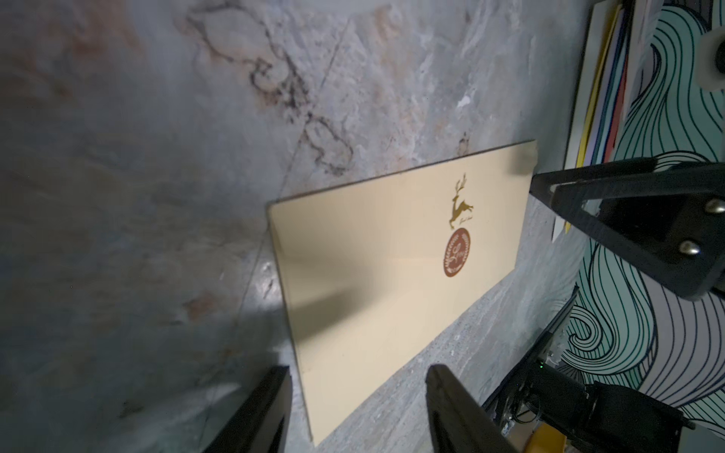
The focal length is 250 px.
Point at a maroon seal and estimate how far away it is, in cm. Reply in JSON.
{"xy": [459, 242], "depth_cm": 16.4}
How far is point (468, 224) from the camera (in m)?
0.167
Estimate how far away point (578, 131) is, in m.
0.260
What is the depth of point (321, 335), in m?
0.108
